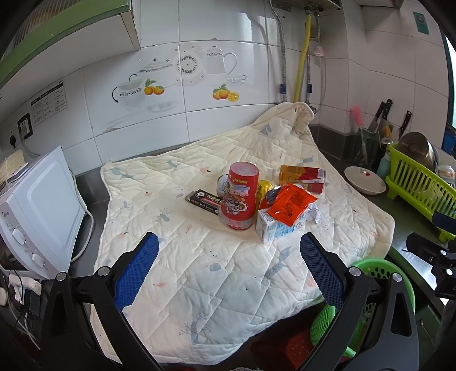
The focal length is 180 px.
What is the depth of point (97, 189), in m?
0.51
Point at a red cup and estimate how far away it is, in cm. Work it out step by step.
Location: (236, 209)
Opposite edges: (225, 192), (255, 198)
Span in pixels = sqrt((255 - 225)^2 + (198 - 192)^2) = 31 px
Actual span ≈ 6.2 cm
Depth = focal length * actual span / span in pixels = 180 * 6.2 / 31 = 36.0 cm
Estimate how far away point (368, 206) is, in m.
0.41
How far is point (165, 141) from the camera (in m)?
0.56
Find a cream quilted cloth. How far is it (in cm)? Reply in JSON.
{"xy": [214, 286], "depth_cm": 27.9}
